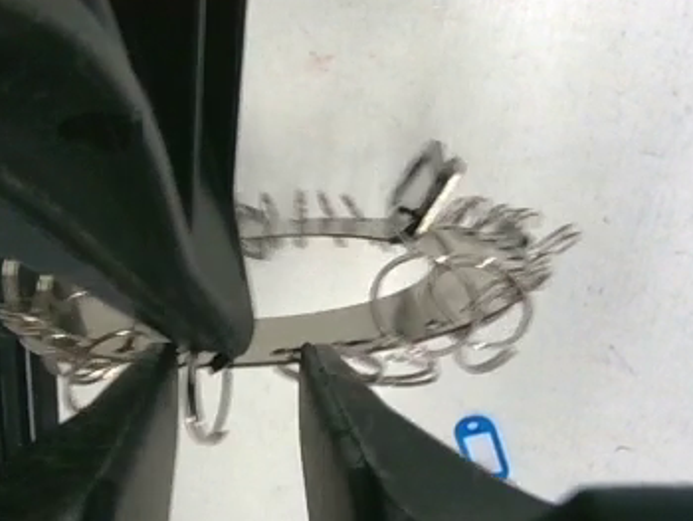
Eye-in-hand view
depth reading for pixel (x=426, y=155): 367 mm
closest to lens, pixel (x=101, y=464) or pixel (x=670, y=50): Pixel (x=101, y=464)
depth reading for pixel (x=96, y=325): 178 mm
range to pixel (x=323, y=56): 346 mm
